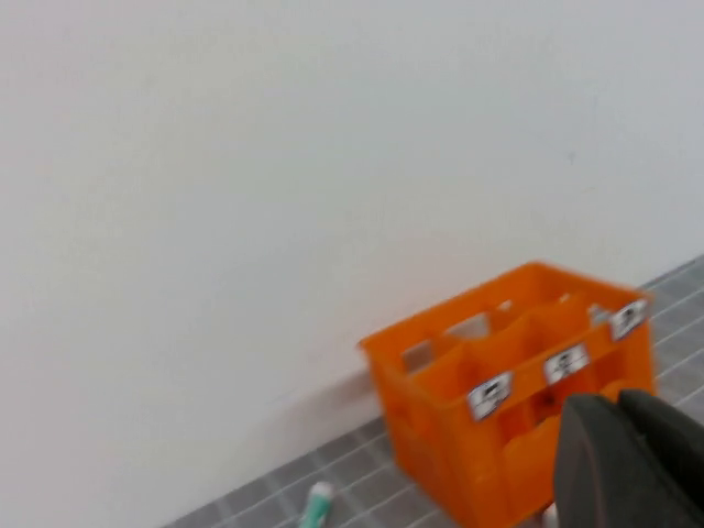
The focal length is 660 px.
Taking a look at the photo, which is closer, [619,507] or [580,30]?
[619,507]

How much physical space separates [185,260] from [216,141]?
0.339 ft

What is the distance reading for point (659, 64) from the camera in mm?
712

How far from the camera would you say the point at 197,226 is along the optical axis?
1.839ft

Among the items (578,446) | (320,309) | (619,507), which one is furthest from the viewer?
(320,309)

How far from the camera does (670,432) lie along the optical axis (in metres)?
0.093

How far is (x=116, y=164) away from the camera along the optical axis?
0.522 metres

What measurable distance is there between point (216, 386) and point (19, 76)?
0.300 metres

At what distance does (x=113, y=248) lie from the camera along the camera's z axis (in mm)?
539

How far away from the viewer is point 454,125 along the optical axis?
0.631 meters

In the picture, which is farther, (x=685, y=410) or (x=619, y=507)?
(x=685, y=410)

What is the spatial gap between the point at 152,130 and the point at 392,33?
0.221 metres

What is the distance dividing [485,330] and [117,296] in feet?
1.130

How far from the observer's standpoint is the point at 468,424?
477 mm

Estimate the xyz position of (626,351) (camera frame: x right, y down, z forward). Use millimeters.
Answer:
(222, 63, 533)

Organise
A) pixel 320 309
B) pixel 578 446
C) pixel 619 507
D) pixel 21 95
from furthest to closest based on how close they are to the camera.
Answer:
pixel 320 309 → pixel 21 95 → pixel 578 446 → pixel 619 507

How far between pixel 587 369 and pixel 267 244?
288 millimetres

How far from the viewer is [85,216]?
1.718ft

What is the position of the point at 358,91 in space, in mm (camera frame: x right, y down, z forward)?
(9, -158, 582)

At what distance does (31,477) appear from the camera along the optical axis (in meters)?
0.565

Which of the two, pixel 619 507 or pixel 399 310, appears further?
pixel 399 310

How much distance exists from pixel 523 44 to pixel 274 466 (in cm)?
47.4

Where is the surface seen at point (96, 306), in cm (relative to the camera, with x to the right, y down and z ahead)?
(-20.6, 2.7, 54.6)
